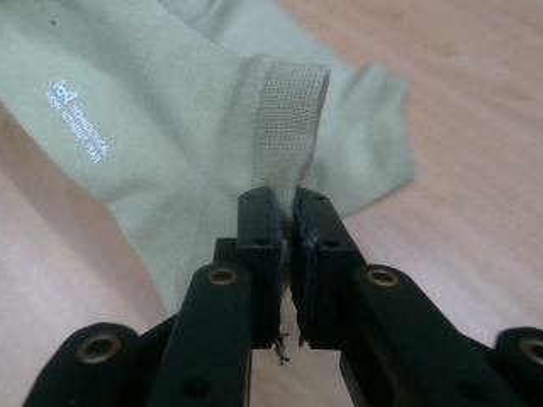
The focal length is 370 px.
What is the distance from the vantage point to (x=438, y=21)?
0.820 ft

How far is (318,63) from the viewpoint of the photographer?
0.228 meters

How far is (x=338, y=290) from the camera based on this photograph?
0.254 ft

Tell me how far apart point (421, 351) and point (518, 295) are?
170mm

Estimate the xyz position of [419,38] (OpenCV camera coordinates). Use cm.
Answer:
(9.5, -10.6, 24.3)

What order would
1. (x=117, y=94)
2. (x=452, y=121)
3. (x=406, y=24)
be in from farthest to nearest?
(x=406, y=24), (x=452, y=121), (x=117, y=94)

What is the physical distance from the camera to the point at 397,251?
0.191 metres

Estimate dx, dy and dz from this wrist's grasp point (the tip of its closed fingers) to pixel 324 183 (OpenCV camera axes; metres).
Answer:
(0.028, -0.017, 0.087)

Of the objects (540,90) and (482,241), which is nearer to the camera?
(482,241)

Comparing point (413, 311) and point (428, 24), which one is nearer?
point (413, 311)

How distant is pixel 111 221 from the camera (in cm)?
18.1

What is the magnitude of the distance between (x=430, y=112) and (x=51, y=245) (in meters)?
0.219

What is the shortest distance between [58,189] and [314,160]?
0.447 ft

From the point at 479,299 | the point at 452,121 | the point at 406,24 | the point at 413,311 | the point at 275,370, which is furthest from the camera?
the point at 406,24

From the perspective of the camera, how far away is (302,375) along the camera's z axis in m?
0.166

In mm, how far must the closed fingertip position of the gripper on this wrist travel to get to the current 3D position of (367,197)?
101

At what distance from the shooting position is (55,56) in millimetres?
139

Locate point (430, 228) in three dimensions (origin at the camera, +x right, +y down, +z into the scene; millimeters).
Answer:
(82, 13, 197)

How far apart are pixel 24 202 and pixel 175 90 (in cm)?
11.2

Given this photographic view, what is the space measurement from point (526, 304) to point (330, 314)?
6.28 inches

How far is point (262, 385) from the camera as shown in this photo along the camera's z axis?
0.162 m

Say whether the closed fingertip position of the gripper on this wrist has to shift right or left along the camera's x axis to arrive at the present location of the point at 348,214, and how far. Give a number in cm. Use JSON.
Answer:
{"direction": "right", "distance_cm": 3.9}

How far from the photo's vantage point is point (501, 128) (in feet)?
0.736

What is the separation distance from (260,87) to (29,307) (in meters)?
0.147

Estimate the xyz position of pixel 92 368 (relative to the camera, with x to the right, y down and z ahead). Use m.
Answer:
(-0.026, 0.024, 0.052)

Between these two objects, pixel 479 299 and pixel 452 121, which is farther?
pixel 452 121

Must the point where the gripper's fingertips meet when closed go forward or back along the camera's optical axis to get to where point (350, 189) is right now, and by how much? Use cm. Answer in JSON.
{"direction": "forward", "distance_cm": 8.7}
